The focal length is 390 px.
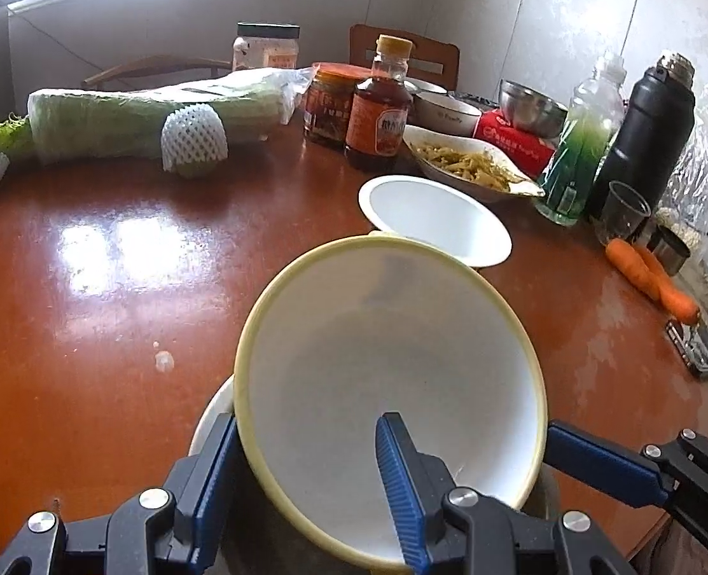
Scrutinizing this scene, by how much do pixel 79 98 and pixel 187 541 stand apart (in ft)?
1.340

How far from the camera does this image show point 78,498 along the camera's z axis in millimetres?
121

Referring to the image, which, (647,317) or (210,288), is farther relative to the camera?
(647,317)

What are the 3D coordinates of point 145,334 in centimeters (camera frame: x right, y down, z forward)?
(-11.8, 2.6, 19.8)

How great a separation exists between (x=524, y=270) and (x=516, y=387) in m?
0.224

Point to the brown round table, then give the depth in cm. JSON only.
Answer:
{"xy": [93, 292], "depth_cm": 21.2}

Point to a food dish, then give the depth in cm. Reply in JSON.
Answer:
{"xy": [470, 165], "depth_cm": 43.7}

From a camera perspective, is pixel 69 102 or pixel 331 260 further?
pixel 69 102

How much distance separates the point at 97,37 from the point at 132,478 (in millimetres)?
1389

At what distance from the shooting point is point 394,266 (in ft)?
0.497

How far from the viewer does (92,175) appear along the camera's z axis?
0.320 meters

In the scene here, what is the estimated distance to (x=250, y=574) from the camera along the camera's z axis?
9.9cm

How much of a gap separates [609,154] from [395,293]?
498 millimetres

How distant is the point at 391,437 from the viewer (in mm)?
104

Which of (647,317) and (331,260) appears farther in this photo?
(647,317)

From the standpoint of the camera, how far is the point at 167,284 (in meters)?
0.232

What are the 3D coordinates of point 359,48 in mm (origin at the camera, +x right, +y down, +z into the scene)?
(38, -786, 1107)

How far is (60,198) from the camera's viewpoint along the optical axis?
28.3cm

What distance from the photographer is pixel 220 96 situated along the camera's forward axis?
346 mm
